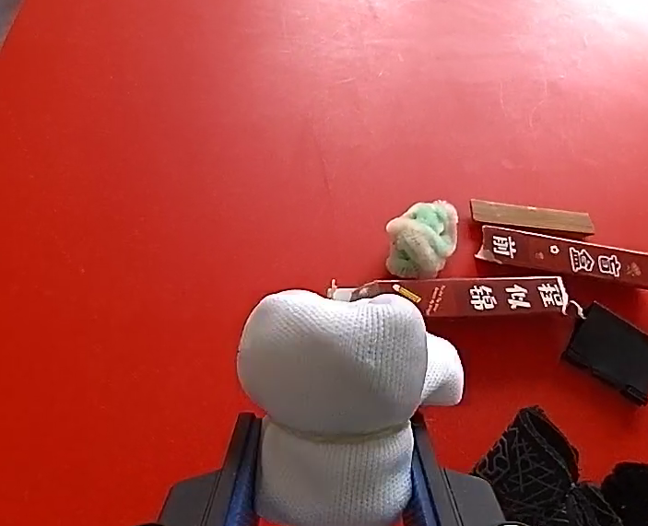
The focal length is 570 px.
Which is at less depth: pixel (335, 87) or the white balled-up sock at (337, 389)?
the white balled-up sock at (337, 389)

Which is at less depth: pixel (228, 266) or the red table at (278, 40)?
pixel (228, 266)

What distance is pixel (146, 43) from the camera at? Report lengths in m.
0.285 metres

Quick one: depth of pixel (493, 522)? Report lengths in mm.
80 millimetres

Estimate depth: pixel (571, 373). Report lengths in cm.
19.8 centimetres

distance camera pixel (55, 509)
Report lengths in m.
0.152 metres

